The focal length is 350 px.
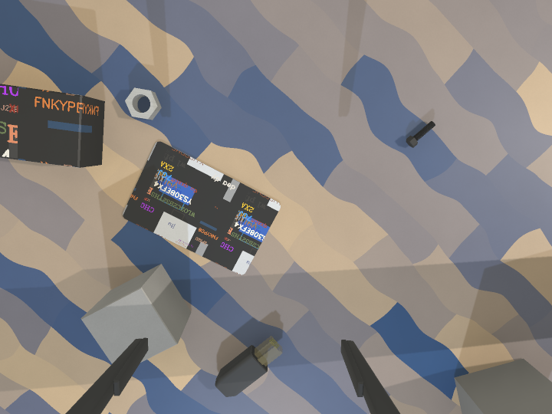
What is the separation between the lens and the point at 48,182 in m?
0.215

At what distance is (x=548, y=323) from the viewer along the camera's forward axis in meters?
0.243

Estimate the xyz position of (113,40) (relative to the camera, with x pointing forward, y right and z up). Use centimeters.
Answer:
(20.2, -9.4, 9.6)

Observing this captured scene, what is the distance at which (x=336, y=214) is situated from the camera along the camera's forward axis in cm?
22.5

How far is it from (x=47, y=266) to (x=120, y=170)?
0.261 ft

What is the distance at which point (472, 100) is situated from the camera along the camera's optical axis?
215mm

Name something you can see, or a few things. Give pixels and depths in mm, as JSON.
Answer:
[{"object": "card", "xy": [200, 208], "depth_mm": 220}, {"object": "nut", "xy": [134, 101], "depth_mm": 203}, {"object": "bolt", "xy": [419, 134], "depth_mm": 213}, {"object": "plug", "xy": [247, 367], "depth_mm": 227}, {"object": "cube", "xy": [139, 315], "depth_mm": 192}, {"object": "box", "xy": [50, 126], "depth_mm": 183}]

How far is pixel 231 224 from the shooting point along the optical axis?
223 millimetres

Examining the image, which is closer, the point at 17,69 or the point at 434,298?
the point at 17,69

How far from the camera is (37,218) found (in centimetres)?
21.9

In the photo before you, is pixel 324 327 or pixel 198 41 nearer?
pixel 198 41

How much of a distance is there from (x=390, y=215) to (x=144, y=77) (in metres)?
0.173

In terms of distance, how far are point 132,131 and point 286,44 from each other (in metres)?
0.105

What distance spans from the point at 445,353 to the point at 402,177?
0.129 metres

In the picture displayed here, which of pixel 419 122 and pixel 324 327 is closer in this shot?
pixel 419 122

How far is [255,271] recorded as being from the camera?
230mm

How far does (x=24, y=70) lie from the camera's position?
0.667 feet

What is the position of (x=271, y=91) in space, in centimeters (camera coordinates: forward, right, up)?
(21.0, -0.3, 6.9)
